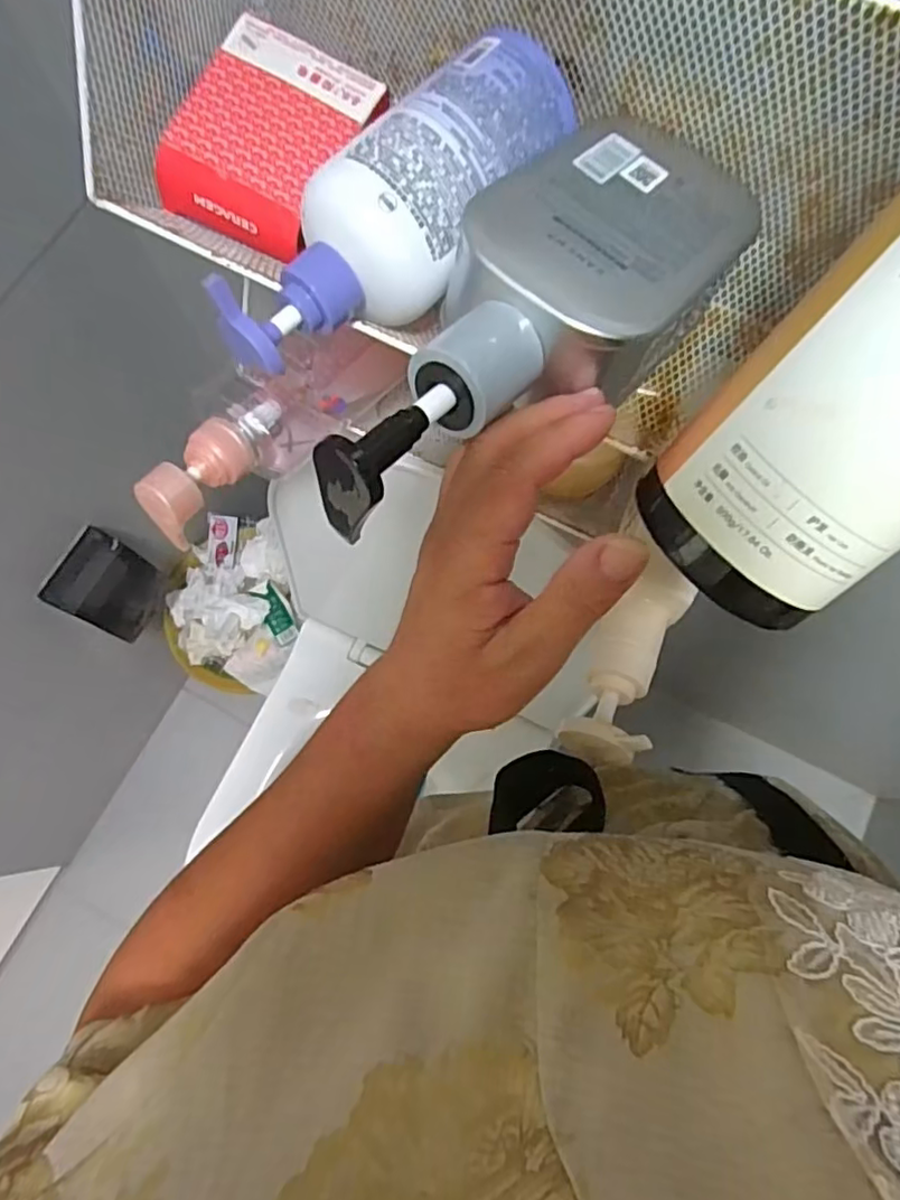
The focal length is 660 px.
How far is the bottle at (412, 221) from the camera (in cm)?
27.5
